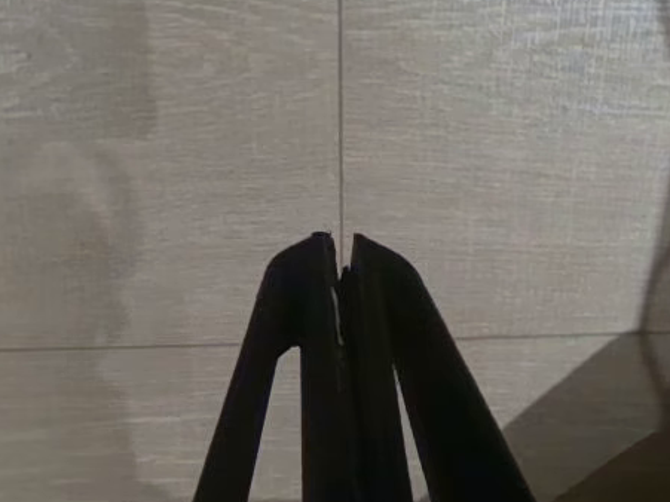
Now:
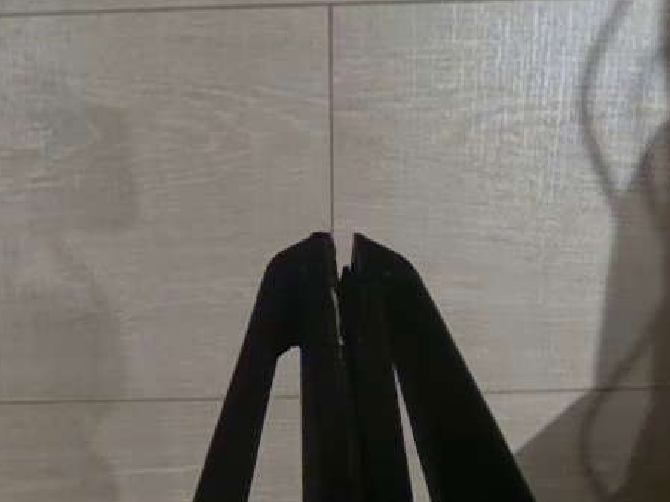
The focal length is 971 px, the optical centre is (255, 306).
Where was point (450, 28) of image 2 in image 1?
out of view
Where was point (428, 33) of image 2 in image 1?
out of view
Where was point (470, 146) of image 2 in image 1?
[496, 68]
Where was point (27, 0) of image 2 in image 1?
out of view
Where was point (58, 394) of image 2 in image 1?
[43, 341]
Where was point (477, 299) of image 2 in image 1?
[500, 238]
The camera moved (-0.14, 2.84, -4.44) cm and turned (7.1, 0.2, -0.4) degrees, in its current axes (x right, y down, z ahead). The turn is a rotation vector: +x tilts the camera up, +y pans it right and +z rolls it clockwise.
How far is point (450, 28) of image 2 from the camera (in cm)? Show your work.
Match in image 1: out of view, so can't triangulate
Depth ≈ 45.6 cm
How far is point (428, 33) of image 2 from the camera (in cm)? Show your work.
Match in image 1: out of view, so can't triangulate
Depth ≈ 45.6 cm
